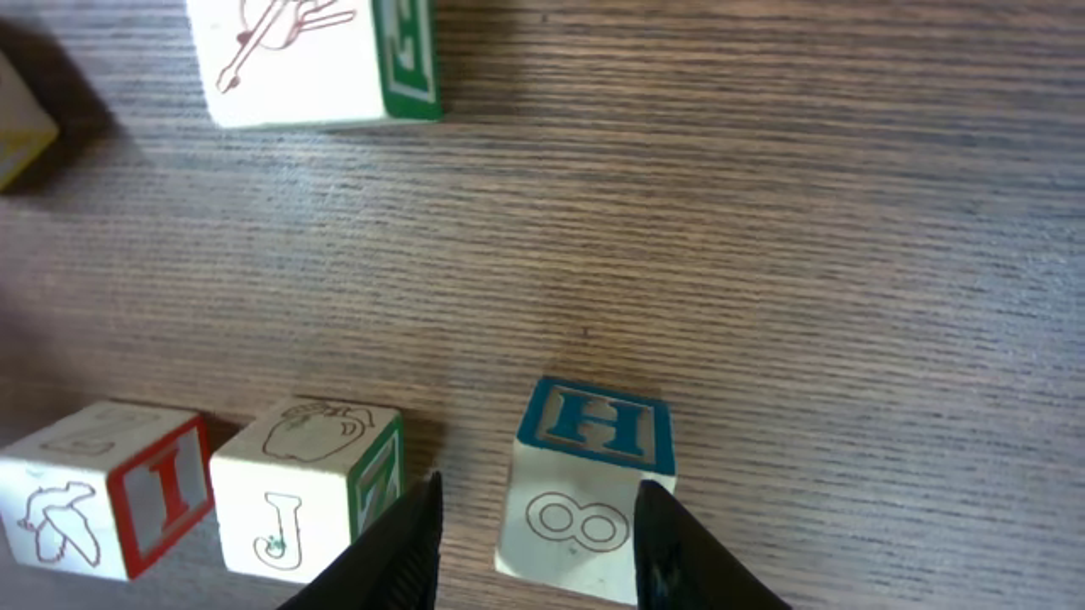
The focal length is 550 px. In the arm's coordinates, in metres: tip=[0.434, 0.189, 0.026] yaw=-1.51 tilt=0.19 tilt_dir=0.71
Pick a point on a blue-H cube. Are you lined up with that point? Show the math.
Blue-H cube: at (584, 492)
Where the gripper would land: (539, 488)
Offset right in the image ≈ 0.008 m
Offset up in the image ≈ 0.000 m
Image right, in the arm's axes = (cos(yaw), sin(yaw)) = (cos(-1.51), sin(-1.51)) = (0.061, -0.998)
Image up, in the arm's axes = (-sin(yaw), cos(yaw)) = (0.998, 0.061)
Move = offset right × image right + offset up × image up = 0.008 × (0.061, -0.998) + 0.000 × (0.998, 0.061) = (0.000, -0.008) m
Goal = tip + move = (0.434, 0.189) + (0.000, -0.008) = (0.434, 0.181) m
Distance to move = √(0.000² + (-0.008)²) = 0.008 m
Lined up (within 0.02 m)? 0.008 < 0.02, so yes
